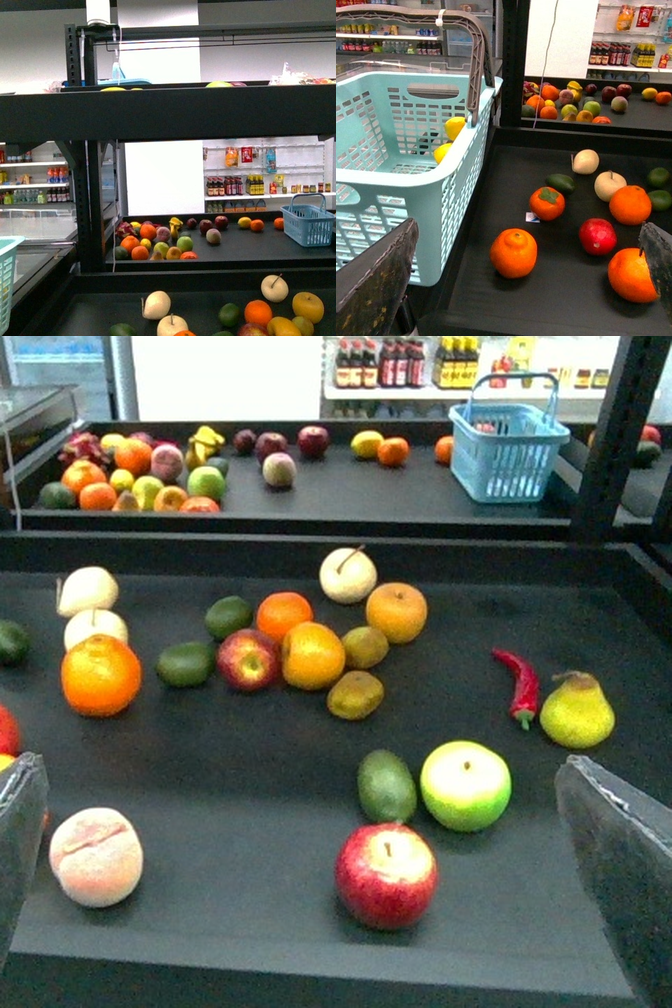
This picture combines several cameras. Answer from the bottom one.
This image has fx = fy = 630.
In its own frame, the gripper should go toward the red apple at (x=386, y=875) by 4.0 inches to the right and 13.2 inches down.
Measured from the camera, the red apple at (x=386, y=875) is 19.2 inches away.
